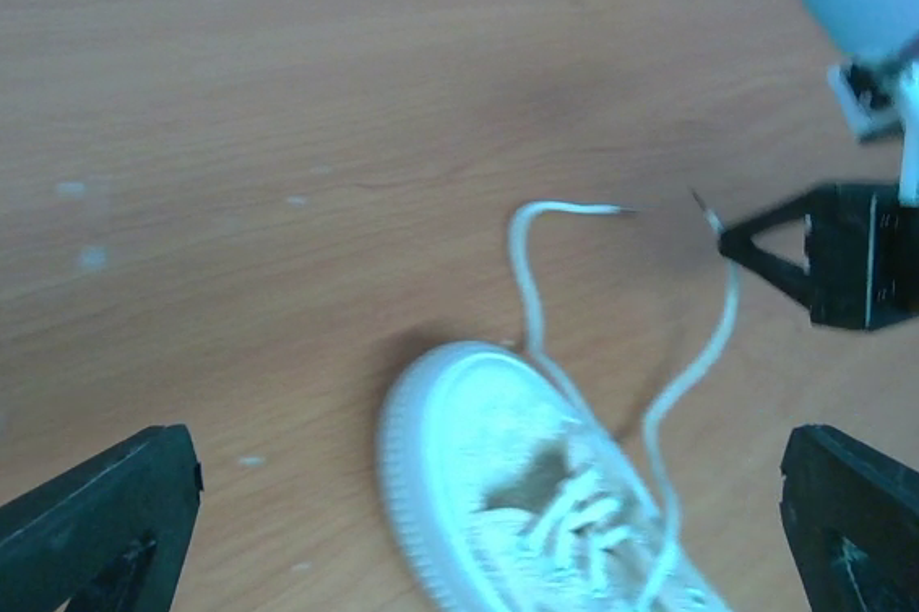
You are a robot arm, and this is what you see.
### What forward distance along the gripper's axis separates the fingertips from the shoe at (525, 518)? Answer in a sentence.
Measured along the approach axis, the fingertips are short of the shoe at (525, 518) by 0.121 m.

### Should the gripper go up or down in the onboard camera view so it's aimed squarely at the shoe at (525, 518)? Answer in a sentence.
Per the wrist feed, pointing the jaws at the shoe at (525, 518) needs a move down.

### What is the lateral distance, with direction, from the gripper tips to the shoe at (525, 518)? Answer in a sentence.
For the fingers to line up with the shoe at (525, 518), the hand should shift 0.016 m to the right.

